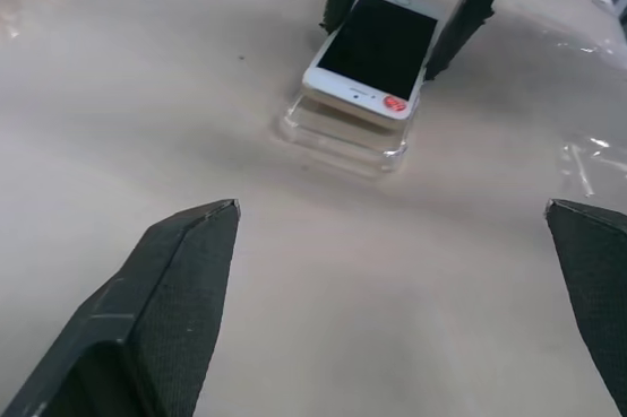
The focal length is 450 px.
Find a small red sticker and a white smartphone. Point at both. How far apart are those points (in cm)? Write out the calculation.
Small red sticker: at (395, 104), depth ~ 21.2 cm
White smartphone: at (368, 67), depth ~ 22.6 cm
Offset in the image plane ~ 2.5 cm
Depth offset = 22.6 - 21.2 = 1.4 cm
Straight-line distance = sqrt(offset in the image plane**2 + depth offset**2) = sqrt(2.5**2 + 1.4**2) = 2.9 cm
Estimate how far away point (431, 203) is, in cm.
19.0
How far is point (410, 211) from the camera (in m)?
0.18
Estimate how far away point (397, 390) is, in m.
0.13
